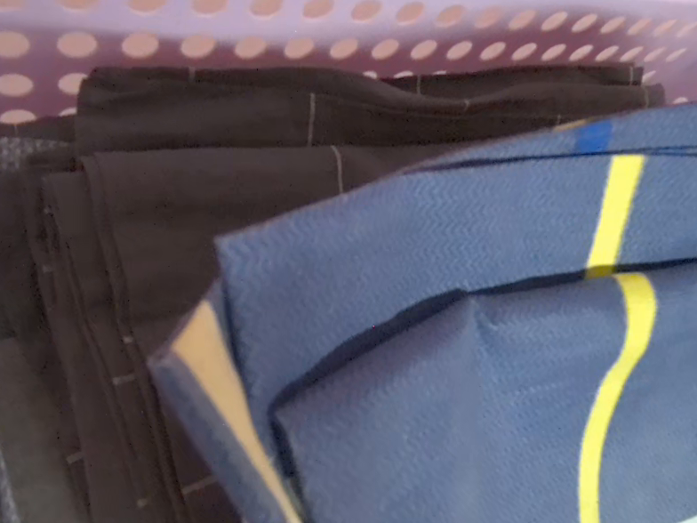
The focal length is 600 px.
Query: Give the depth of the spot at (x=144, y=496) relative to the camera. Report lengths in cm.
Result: 13.2 centimeters
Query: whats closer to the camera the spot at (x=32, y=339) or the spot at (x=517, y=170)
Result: the spot at (x=517, y=170)
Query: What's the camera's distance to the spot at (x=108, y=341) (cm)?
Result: 13.9 centimeters
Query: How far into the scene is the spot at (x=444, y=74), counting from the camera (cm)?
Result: 21.0 centimeters
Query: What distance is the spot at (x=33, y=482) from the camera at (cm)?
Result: 13.8 centimeters
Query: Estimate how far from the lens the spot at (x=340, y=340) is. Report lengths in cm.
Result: 9.9 centimeters
